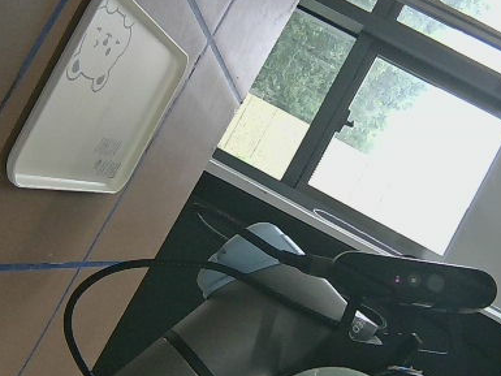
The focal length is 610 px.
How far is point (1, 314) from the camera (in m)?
0.738
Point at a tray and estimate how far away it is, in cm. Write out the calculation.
Position in the image: (112, 86)
Opposite edges: (56, 189), (149, 17)
Size in pixels = sqrt((149 - 56)^2 + (189 - 17)^2) = 196 px
Actual size: about 22.5 cm
Depth = focal length * actual size / size in pixels = 610 * 22.5 / 196 = 70.0 cm
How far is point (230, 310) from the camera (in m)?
0.445
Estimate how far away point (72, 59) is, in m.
0.595
